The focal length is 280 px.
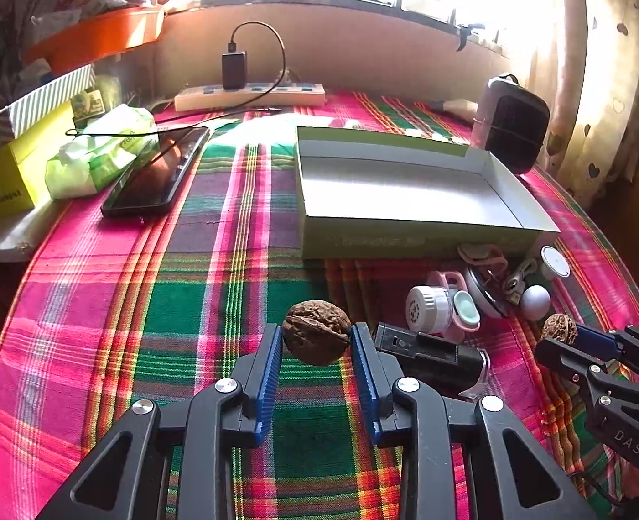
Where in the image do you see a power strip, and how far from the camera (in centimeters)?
(250, 96), 38.6 centimeters

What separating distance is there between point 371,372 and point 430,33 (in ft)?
2.265

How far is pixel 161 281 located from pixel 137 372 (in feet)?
0.205

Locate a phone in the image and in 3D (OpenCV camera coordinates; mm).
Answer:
(156, 173), at (-158, -84, 232)

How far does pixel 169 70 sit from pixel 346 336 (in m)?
0.646

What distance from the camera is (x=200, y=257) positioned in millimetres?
179

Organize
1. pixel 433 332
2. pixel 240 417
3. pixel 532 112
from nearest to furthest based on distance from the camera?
pixel 240 417 → pixel 433 332 → pixel 532 112

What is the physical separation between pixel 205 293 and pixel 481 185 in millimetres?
315

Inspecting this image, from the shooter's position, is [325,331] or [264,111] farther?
[264,111]

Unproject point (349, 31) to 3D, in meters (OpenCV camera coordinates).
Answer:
(0.064, -0.480, 0.445)

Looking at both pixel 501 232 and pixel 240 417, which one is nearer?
pixel 240 417

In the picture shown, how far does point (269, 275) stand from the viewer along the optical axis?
175 mm

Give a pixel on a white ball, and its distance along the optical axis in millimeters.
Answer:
(536, 301), 157 millimeters

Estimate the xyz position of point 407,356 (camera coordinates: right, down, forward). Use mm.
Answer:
(42, 46, 124)

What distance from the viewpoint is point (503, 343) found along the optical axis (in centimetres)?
15.4

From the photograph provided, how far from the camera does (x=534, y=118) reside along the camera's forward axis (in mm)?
267

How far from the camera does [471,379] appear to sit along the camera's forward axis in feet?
0.386

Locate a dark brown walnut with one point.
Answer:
(316, 331)

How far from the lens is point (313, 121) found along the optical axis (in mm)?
353

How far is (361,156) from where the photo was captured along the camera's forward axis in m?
0.282

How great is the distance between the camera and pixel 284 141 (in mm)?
304
